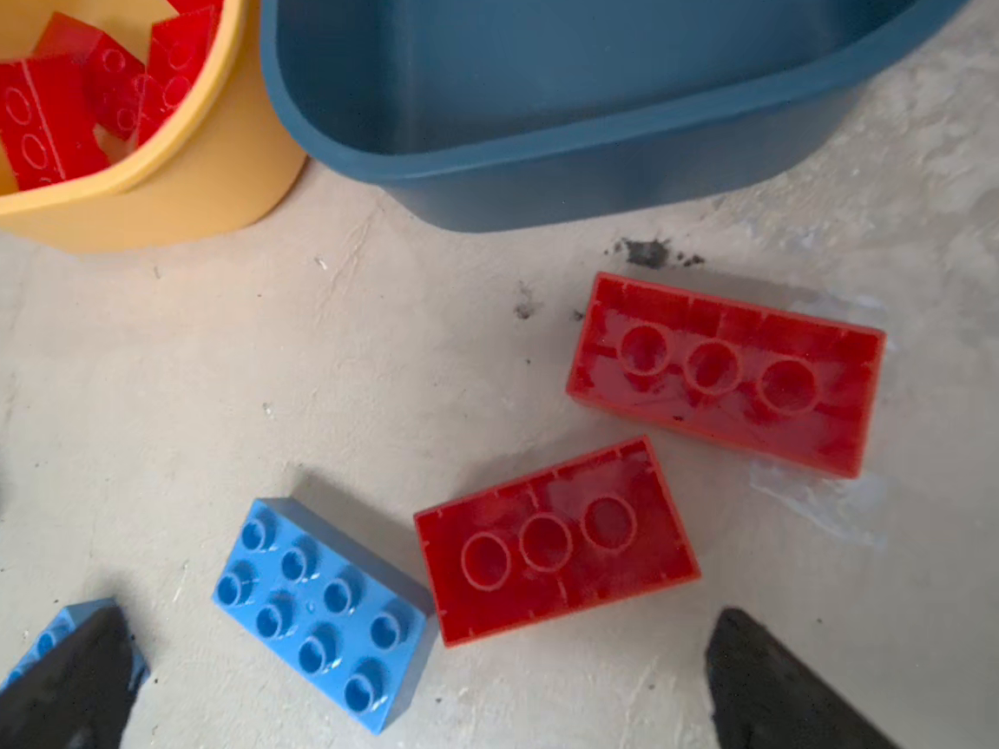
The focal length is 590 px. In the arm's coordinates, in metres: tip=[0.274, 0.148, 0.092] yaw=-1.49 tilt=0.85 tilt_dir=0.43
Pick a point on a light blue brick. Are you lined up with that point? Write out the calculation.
Light blue brick: at (323, 613)
Spot straight below the gripper: (510, 615)
Gap right in the picture ≈ -0.055 m
Gap up in the picture ≈ -0.002 m
Picture right, in the arm's axes = (cos(yaw), sin(yaw)) = (cos(-1.49), sin(-1.49)) = (0.081, -0.997)
Picture up, in the arm's axes = (-sin(yaw), cos(yaw)) = (0.997, 0.081)
Move = gap right × picture right + gap up × picture up = -0.055 × (0.081, -0.997) + (-0.002) × (0.997, 0.081) = (-0.006, 0.055) m
New position = tip + move = (0.274, 0.148) + (-0.006, 0.055) = (0.268, 0.203) m
Distance to move = √((-0.006)² + 0.055²) = 0.055 m
Lined up (within 0.02 m)? 0.055 ≥ 0.02, so no
